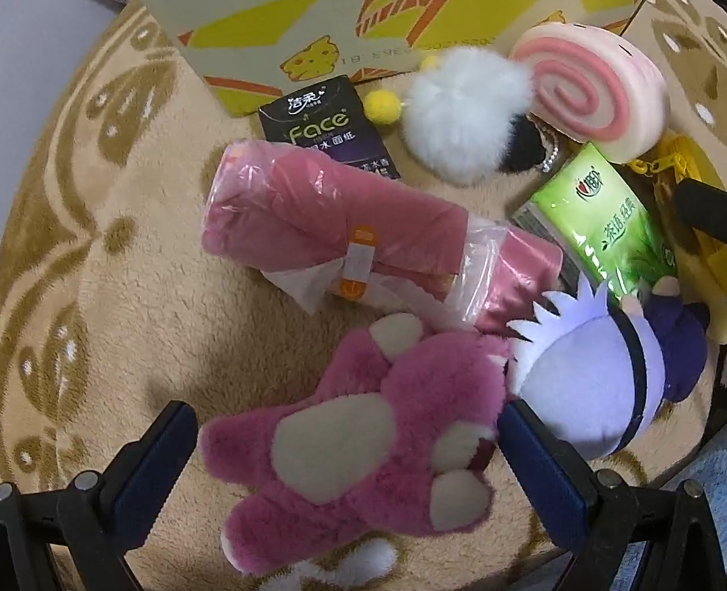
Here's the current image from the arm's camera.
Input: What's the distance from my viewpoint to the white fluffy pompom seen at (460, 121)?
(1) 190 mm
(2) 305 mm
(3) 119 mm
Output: 3
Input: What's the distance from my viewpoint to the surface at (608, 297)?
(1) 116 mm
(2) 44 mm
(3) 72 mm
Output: 1
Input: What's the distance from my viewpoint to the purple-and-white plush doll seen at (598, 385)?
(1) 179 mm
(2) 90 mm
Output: 2
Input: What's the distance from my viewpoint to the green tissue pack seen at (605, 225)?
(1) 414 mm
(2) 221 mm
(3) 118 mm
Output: 3
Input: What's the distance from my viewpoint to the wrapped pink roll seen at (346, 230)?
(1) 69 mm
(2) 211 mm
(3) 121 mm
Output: 3
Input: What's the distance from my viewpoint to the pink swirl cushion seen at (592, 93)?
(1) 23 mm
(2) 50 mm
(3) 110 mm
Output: 3
